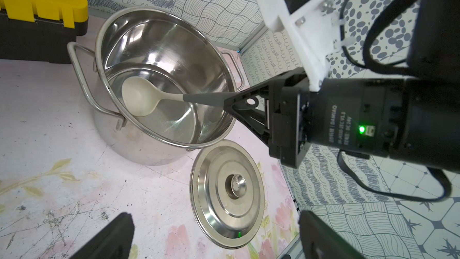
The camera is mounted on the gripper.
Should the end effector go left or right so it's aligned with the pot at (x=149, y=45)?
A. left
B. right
A
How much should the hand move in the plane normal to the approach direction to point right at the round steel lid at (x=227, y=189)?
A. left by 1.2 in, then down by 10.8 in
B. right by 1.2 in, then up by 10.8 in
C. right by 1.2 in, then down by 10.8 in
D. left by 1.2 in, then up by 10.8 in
C
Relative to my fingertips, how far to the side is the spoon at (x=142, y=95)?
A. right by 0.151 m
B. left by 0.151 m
B
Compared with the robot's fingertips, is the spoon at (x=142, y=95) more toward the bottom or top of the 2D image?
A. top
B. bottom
A
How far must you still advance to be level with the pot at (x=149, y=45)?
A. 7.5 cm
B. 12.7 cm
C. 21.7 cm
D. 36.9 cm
D
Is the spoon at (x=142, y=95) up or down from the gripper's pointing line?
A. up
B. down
B
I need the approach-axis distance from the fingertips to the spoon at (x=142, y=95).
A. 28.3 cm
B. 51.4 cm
A
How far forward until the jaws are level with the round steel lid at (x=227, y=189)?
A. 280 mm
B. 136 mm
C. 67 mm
A
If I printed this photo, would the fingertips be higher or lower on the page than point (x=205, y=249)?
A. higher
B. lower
A
